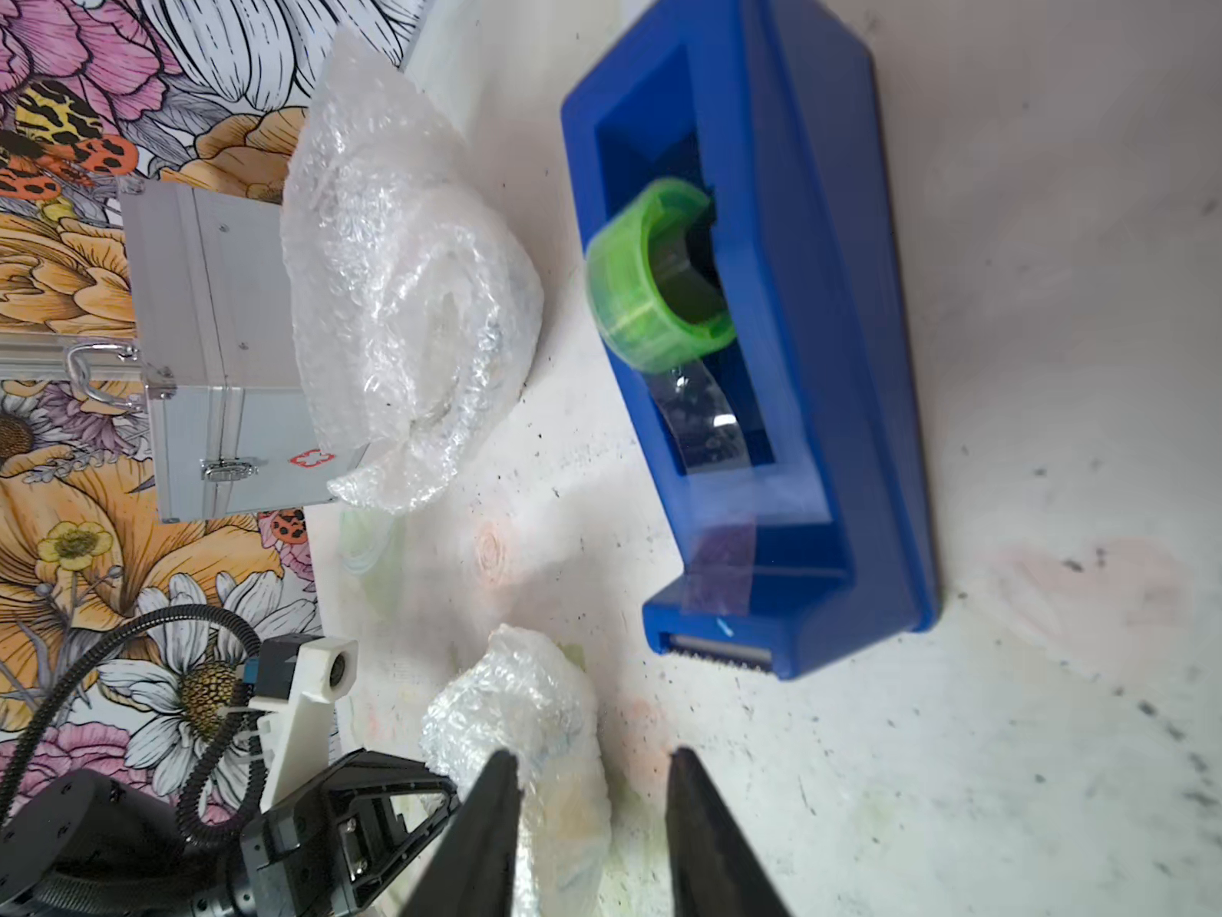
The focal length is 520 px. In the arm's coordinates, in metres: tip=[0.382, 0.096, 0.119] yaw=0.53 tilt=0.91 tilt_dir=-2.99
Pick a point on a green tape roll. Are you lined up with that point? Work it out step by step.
Green tape roll: at (656, 274)
Going straight down, the gripper lands at: (856, 609)
Error right in the picture ≈ -0.018 m
Error up in the picture ≈ 0.087 m
Picture right, in the arm's axes = (cos(yaw), sin(yaw)) = (cos(0.53), sin(0.53)) = (0.863, 0.506)
Picture up, in the arm's axes = (-sin(yaw), cos(yaw)) = (-0.506, 0.863)
Move = error right × picture right + error up × picture up = -0.018 × (0.863, 0.506) + 0.087 × (-0.506, 0.863) = (-0.060, 0.066) m
New position = tip + move = (0.382, 0.096) + (-0.060, 0.066) = (0.322, 0.162) m
Length of the move = √((-0.060)² + 0.066²) = 0.089 m
Lined up (within 0.02 m)? 0.089 ≥ 0.02, so no
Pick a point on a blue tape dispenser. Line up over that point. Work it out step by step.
Blue tape dispenser: at (807, 392)
Going straight down, the gripper lands at: (856, 609)
Error right in the picture ≈ 0.009 m, after correcting for the viewing angle (in raw pixels, the point is left of the landing spot)
Error up in the picture ≈ 0.063 m
Picture right, in the arm's axes = (cos(yaw), sin(yaw)) = (cos(0.53), sin(0.53)) = (0.863, 0.506)
Picture up, in the arm's axes = (-sin(yaw), cos(yaw)) = (-0.506, 0.863)
Move = error right × picture right + error up × picture up = 0.009 × (0.863, 0.506) + 0.063 × (-0.506, 0.863) = (-0.024, 0.059) m
New position = tip + move = (0.382, 0.096) + (-0.024, 0.059) = (0.358, 0.155) m
Length of the move = √((-0.024)² + 0.059²) = 0.064 m
Lined up before the move (within 0.02 m)? 0.064 ≥ 0.02, so no
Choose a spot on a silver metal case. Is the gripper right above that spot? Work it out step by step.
Silver metal case: at (211, 353)
Going straight down, the gripper lands at: (856, 609)
Error right in the picture ≈ -0.378 m
Error up in the picture ≈ 0.081 m
Picture right, in the arm's axes = (cos(yaw), sin(yaw)) = (cos(0.53), sin(0.53)) = (0.863, 0.506)
Picture up, in the arm's axes = (-sin(yaw), cos(yaw)) = (-0.506, 0.863)
Move = error right × picture right + error up × picture up = -0.378 × (0.863, 0.506) + 0.081 × (-0.506, 0.863) = (-0.367, -0.121) m
New position = tip + move = (0.382, 0.096) + (-0.367, -0.121) = (0.015, -0.025) m
Length of the move = √((-0.367)² + (-0.121)²) = 0.386 m
Lined up (within 0.02 m)? 0.386 ≥ 0.02, so no
